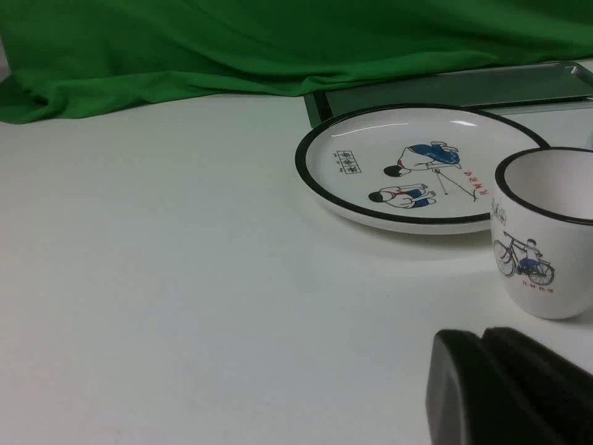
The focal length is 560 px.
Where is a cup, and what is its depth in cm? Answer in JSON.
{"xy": [585, 254], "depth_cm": 26.1}
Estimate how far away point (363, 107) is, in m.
0.554
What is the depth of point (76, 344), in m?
0.324
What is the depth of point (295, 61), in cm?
60.7
